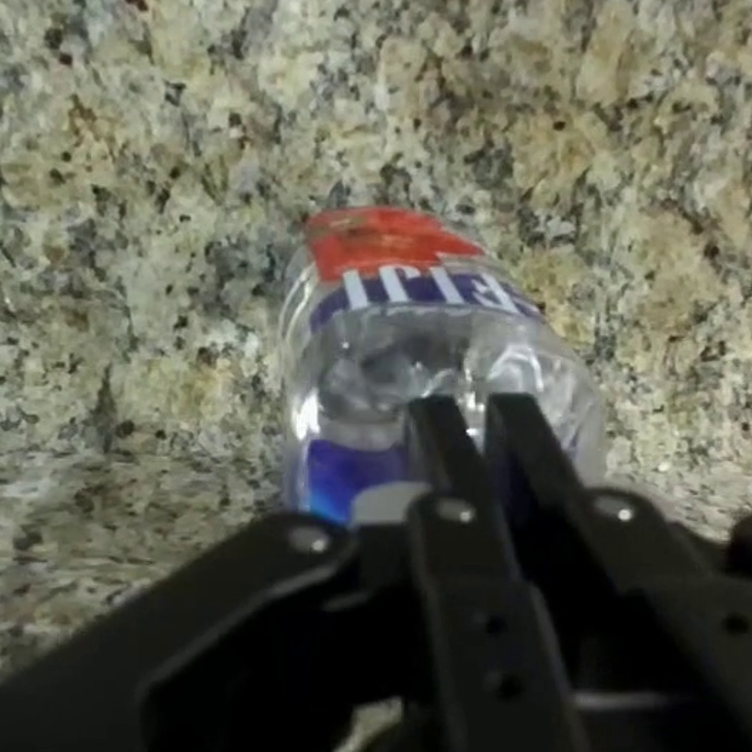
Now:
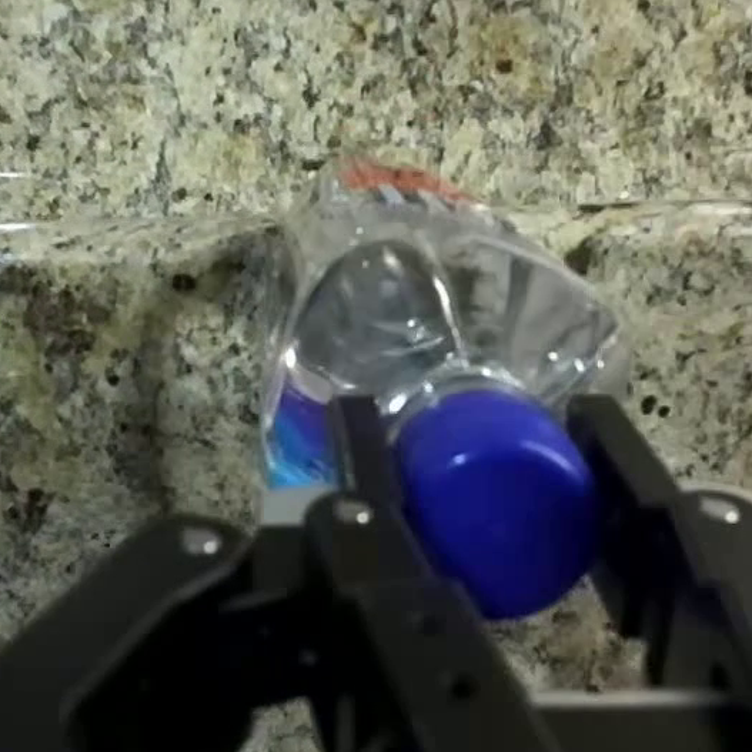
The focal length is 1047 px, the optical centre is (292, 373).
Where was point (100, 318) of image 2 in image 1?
out of view
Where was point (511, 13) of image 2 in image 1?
[550, 249]
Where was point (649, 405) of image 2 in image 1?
out of view
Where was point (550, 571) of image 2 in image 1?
moved
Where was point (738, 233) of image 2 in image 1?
out of view
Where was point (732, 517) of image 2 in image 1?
on the gripper
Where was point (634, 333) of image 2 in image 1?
out of view
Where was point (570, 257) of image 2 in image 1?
hidden
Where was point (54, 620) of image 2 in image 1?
on the gripper
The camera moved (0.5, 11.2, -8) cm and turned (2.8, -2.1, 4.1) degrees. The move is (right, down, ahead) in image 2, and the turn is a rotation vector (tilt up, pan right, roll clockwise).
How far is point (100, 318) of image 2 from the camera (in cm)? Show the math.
In image 1: out of view, so can't triangulate
Estimated depth ≈ 32.3 cm
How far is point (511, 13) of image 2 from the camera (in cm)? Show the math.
In image 1: (550, 249)
Lens distortion: small
Without the rotation = (550, 249) rotated by (-2.8, 2.1, -4.1) degrees = (582, 280)
Parallax in y = 280 - 13 = 267 px
Pixels from centre = 280 - 373 = -93 px
Depth = (focal length * move down - pixels from centre * move ahead) / parallax = (1047 * 11.2 - (-93) * (-8)) / 267 = (11726.4 - 744) / 267 = 10982.4 / 267 = 41.1 cm
